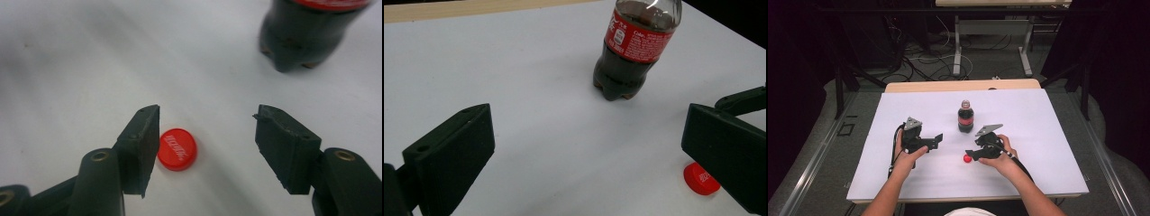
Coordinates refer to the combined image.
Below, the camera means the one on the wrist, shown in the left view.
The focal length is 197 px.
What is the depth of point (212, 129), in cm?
15.4
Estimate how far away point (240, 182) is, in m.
0.135
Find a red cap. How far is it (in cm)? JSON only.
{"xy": [177, 149], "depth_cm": 14.3}
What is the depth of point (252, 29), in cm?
19.7
